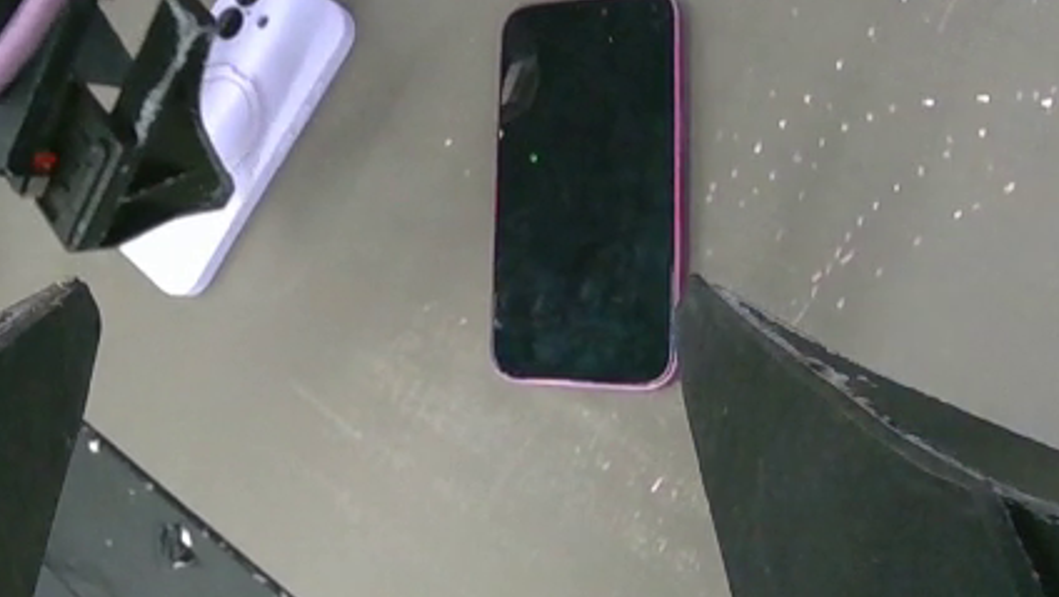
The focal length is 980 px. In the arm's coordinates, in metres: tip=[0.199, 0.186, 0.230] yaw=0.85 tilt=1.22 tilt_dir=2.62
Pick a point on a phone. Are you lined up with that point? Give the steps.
Phone: pixel (590, 243)
Spot straight below the gripper: (691, 394)
Offset right in the picture ≈ -0.030 m
Offset up in the picture ≈ 0.054 m
Picture right, in the arm's axes = (cos(yaw), sin(yaw)) = (cos(0.85), sin(0.85)) = (0.660, 0.751)
Picture up, in the arm's axes = (-sin(yaw), cos(yaw)) = (-0.751, 0.660)
Move = offset right · picture right + offset up · picture up = -0.030 · (0.660, 0.751) + 0.054 · (-0.751, 0.660) = (-0.060, 0.013) m
Goal = tip + move = (0.199, 0.186) + (-0.060, 0.013) = (0.139, 0.199) m
Length of the move = √((-0.060)² + 0.013²) = 0.061 m
Lined up (within 0.02 m)? 0.061 ≥ 0.02, so no
